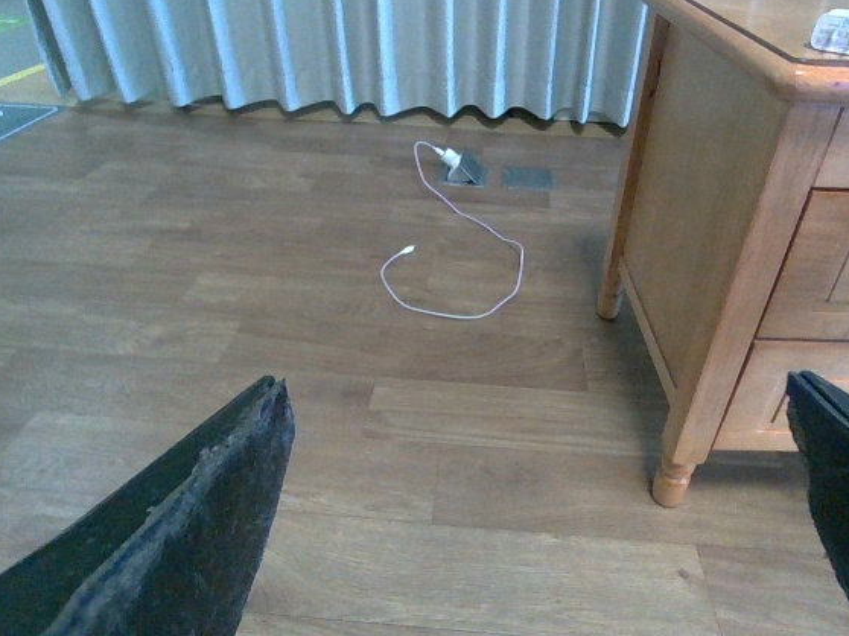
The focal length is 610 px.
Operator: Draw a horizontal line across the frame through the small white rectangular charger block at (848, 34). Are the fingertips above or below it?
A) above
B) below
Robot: B
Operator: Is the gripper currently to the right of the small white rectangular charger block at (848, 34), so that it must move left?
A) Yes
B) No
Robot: B
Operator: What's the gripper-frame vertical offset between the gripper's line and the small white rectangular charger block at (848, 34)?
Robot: 0.9 centimetres up
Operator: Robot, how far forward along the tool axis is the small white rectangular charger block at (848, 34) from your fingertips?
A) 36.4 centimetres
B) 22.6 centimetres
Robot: A
